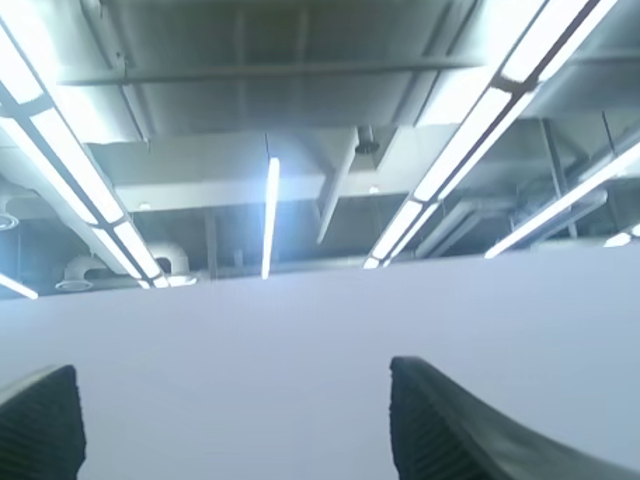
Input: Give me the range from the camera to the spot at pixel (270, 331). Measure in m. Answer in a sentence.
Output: Seen from the camera, the spot at pixel (270, 331) lies at a depth of 0.47 m.
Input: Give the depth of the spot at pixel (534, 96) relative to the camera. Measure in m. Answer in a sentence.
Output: In camera coordinates, the spot at pixel (534, 96) has a depth of 2.47 m.
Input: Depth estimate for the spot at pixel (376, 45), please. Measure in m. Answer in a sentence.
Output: The z-distance from the camera to the spot at pixel (376, 45) is 2.24 m.
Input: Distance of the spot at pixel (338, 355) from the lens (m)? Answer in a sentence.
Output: The range from the camera to the spot at pixel (338, 355) is 0.46 m.
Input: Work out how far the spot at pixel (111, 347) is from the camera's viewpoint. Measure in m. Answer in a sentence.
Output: The picture puts the spot at pixel (111, 347) at a depth of 0.46 m.
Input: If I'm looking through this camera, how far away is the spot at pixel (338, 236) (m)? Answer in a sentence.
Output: Along the camera's viewing axis, the spot at pixel (338, 236) is 4.83 m out.
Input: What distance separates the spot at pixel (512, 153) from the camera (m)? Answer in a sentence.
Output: The picture puts the spot at pixel (512, 153) at a depth of 4.32 m.
